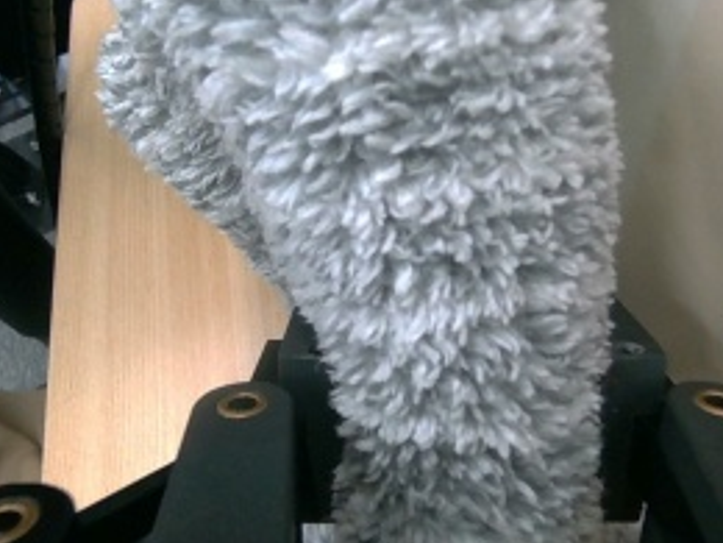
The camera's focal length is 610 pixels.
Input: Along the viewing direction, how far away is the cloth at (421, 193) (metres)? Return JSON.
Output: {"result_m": 0.064}
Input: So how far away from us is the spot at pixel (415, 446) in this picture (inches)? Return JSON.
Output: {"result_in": 2.8}
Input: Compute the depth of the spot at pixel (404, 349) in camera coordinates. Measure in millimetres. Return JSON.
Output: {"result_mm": 69}
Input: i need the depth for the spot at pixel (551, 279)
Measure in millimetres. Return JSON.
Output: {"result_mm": 67}
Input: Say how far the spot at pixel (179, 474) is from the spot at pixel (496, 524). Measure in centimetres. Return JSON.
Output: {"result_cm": 3.7}
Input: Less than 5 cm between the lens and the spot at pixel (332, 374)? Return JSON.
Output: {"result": false}
